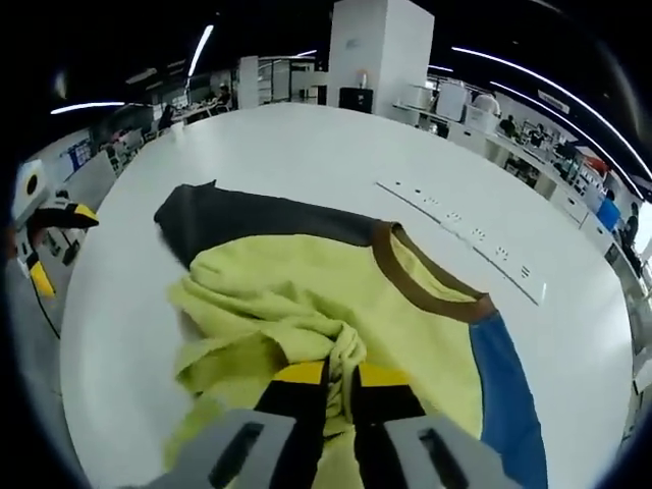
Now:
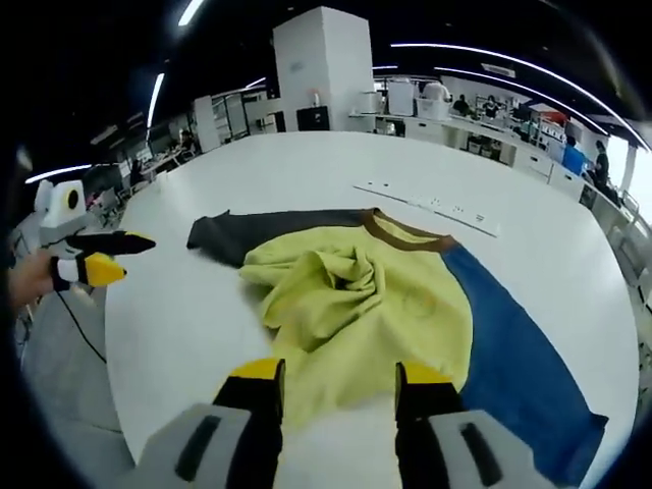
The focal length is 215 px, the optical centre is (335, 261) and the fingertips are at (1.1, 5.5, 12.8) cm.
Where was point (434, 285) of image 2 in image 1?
[443, 388]
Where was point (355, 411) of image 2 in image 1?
out of view
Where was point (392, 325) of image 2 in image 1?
[349, 468]
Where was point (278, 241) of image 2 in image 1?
[244, 247]
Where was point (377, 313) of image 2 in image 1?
[334, 451]
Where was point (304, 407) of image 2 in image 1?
out of view
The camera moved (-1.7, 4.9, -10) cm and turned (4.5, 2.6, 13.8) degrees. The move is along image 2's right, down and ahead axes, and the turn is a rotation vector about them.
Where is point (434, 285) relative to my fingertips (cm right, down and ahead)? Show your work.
Match in image 1: (443, 388)
Lens distortion: too large to triangulate
Depth ≈ 21.0 cm
Right of the camera ≈ 10.4 cm
Down from the camera ≈ 2.5 cm
From the fingertips = (right, down, depth) - fingertips = (10.4, 2.5, 21.0) - (1.1, 5.5, 12.8) = (9.3, -3.0, 8.2) cm
Is that point where the fingertips would close? no
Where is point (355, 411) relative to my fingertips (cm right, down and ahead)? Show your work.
Match in image 1: out of view, so can't triangulate
Depth ≈ 13.6 cm
Right of the camera ≈ 1.5 cm
Down from the camera ≈ 11.5 cm
From the fingertips = (right, down, depth) - fingertips = (1.5, 11.5, 13.6) - (1.1, 5.5, 12.8) = (0.4, 6.0, 0.8) cm
Is that point where the fingertips would close? no
